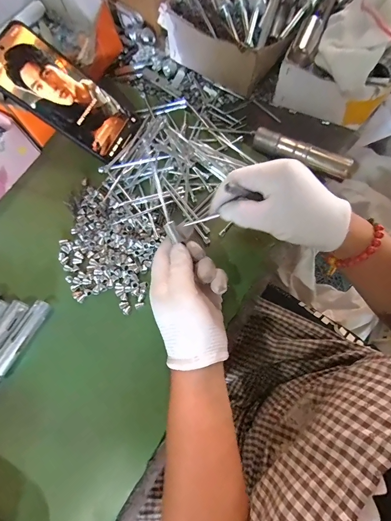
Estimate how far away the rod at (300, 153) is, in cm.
36.3
